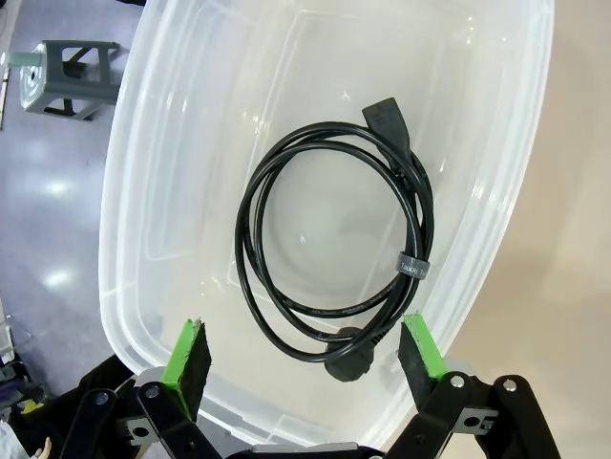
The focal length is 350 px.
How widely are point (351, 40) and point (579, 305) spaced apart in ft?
0.924

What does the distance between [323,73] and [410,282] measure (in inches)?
6.42

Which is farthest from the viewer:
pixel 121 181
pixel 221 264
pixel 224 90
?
pixel 221 264

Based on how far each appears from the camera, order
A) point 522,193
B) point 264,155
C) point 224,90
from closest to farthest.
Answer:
point 522,193 < point 224,90 < point 264,155

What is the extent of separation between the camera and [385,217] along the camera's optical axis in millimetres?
251

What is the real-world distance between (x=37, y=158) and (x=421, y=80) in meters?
2.349

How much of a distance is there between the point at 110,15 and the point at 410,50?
182.6 cm

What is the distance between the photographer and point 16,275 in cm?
212.8

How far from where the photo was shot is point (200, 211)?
27.8cm

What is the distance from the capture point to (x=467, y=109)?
0.719ft

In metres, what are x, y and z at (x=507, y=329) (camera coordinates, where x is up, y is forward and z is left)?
(-0.076, 0.244, -0.167)

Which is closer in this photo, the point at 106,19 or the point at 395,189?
the point at 395,189

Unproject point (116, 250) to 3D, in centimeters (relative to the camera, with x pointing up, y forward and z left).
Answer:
(-0.9, 21.1, 12.6)

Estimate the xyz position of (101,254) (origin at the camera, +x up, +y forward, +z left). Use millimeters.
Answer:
(-12, 205, 136)

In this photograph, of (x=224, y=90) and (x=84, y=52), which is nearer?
(x=224, y=90)

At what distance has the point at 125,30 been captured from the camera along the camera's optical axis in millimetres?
1305

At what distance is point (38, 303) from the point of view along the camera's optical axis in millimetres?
2067

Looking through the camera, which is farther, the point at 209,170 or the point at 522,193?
the point at 209,170

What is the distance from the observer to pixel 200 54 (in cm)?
20.6

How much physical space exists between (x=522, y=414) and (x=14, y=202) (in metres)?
2.888

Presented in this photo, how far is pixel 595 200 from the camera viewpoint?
201 millimetres

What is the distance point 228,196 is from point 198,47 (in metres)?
0.124

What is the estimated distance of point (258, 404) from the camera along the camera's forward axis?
0.729 ft
